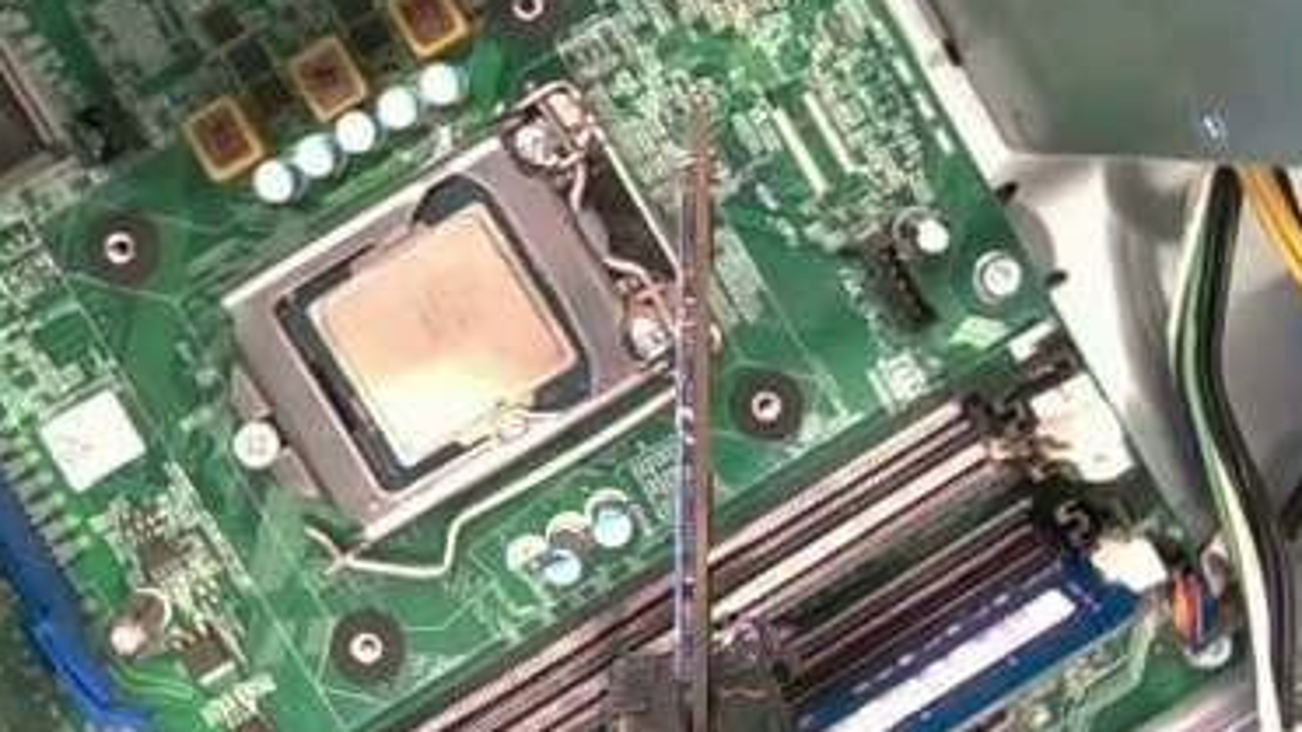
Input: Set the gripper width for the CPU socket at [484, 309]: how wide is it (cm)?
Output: about 4.6 cm
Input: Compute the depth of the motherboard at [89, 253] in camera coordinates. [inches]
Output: about 8.6 in
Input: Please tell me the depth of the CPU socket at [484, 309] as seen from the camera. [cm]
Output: about 21.8 cm
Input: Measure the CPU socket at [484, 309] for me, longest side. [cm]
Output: about 6.7 cm
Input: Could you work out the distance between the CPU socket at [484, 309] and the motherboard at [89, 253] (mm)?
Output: about 64 mm
